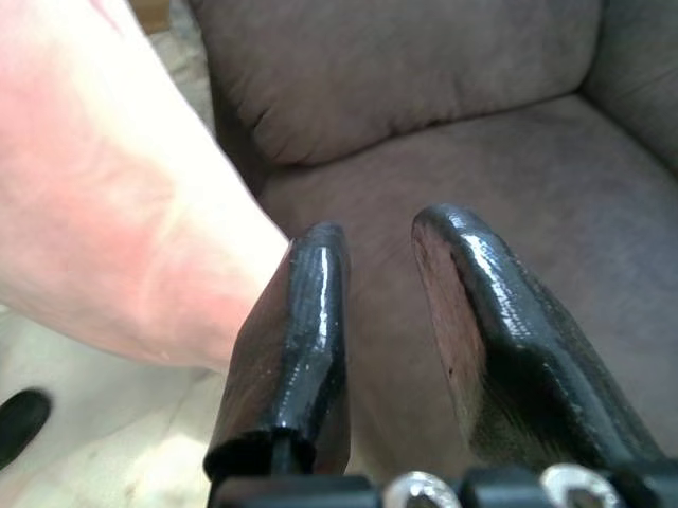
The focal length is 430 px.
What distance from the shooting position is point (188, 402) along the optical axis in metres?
0.715

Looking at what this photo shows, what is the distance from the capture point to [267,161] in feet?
1.381

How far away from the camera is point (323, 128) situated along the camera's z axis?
403mm

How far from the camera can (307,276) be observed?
0.067 meters

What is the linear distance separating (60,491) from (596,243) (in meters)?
0.797

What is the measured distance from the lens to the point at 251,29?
36.8 centimetres

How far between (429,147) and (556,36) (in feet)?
0.793

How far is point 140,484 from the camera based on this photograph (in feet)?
2.125

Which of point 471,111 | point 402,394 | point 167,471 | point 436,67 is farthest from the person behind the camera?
point 167,471

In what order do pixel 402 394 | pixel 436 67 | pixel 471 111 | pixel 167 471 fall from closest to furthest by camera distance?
pixel 402 394
pixel 436 67
pixel 471 111
pixel 167 471

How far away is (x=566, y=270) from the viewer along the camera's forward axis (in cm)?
40.4

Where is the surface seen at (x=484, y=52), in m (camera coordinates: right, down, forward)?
(0.165, -0.217, 0.472)

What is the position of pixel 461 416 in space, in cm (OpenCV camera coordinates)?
(2.2, 3.1, 7.6)

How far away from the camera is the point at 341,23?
387mm

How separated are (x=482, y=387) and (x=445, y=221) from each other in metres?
0.030

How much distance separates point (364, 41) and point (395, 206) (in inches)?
6.28

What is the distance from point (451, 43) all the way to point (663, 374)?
0.374 meters

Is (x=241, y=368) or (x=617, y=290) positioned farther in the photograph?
(x=617, y=290)

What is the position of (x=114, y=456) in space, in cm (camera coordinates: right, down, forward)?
(-35.0, 33.2, 66.2)

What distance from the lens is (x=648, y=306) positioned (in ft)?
1.310

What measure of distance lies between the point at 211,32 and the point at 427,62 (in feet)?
0.699

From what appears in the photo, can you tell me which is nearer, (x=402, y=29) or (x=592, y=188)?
(x=402, y=29)

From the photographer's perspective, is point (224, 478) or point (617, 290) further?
point (617, 290)
